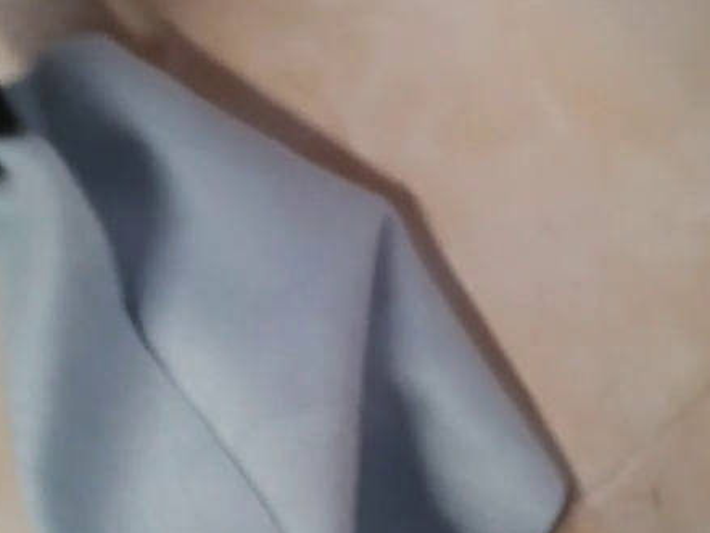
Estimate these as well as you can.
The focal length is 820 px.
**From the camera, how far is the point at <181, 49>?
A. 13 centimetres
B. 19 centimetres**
A.

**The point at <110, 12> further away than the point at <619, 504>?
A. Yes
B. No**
A.

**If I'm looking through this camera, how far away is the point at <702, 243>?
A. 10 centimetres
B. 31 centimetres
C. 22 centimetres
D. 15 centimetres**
A.

